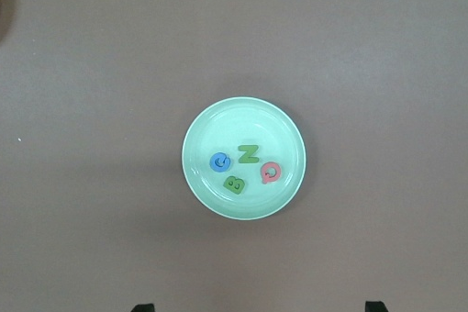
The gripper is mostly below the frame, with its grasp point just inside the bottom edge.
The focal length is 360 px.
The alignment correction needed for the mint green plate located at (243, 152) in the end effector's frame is 0.05 m left and 0.05 m up.
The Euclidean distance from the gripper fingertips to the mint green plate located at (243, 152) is 0.44 m.
